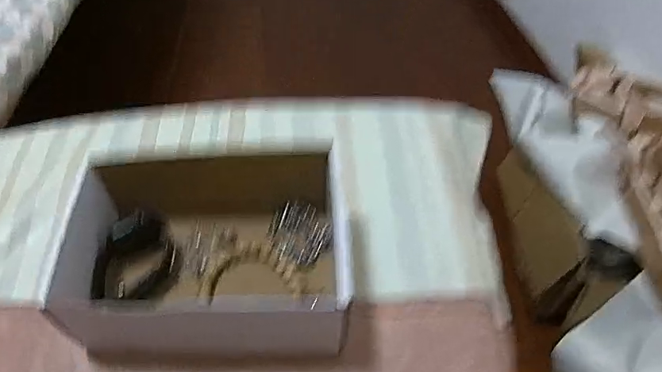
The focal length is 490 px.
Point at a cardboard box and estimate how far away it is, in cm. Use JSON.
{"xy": [253, 314], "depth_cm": 26.3}
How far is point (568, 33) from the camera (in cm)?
92.3
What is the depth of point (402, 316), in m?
0.323
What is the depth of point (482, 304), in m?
0.322
